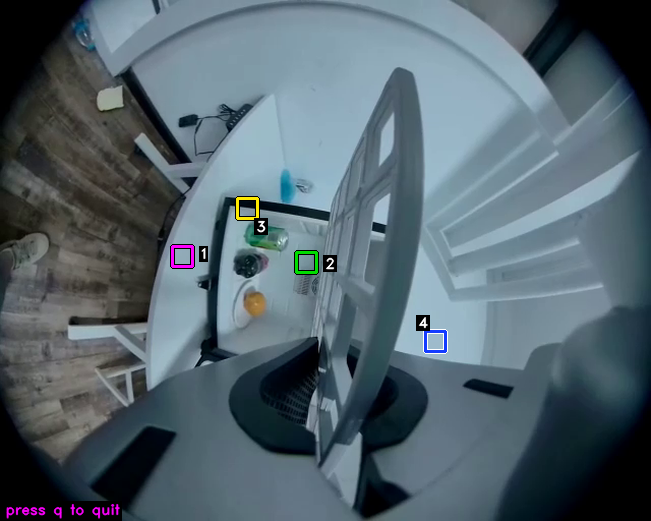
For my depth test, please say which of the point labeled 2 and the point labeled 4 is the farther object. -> the point labeled 4
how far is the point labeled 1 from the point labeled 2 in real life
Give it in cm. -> 37.2 cm
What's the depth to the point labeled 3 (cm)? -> 31.5 cm
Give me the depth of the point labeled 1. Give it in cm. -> 24.6 cm
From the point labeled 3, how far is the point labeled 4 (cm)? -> 124.2 cm
